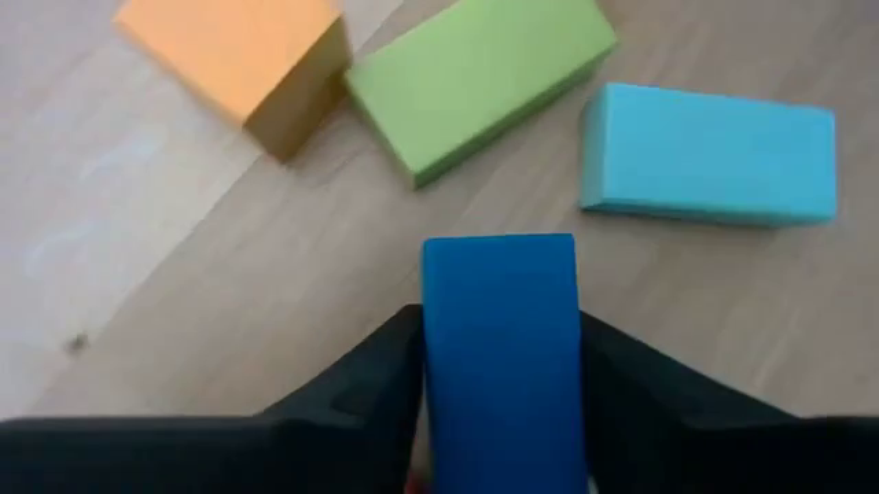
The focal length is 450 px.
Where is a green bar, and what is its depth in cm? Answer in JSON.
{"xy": [486, 62], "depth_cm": 10.1}
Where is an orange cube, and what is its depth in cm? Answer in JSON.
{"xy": [257, 54], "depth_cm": 8.2}
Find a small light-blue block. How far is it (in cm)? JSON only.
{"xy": [697, 157], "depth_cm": 10.5}
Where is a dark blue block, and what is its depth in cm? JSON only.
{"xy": [501, 314], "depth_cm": 8.5}
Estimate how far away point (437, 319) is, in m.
0.09
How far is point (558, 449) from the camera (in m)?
0.08
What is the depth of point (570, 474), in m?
0.08
